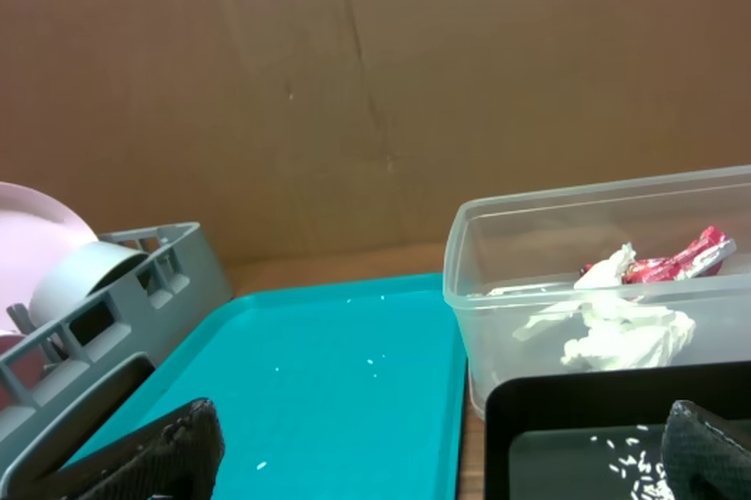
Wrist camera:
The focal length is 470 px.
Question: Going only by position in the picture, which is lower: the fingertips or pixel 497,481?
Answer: Pixel 497,481

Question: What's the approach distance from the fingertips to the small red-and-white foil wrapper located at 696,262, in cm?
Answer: About 30.1 cm

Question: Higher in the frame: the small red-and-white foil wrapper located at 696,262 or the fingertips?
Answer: The small red-and-white foil wrapper located at 696,262

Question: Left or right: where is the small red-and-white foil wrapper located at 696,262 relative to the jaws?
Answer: Right

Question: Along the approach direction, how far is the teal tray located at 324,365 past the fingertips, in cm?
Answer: About 27.5 cm

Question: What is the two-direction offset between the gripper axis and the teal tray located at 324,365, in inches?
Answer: 4.3 in left, then 7.8 in down

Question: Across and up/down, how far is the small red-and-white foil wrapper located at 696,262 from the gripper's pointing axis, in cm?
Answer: 22.6 cm right, then 10.5 cm down

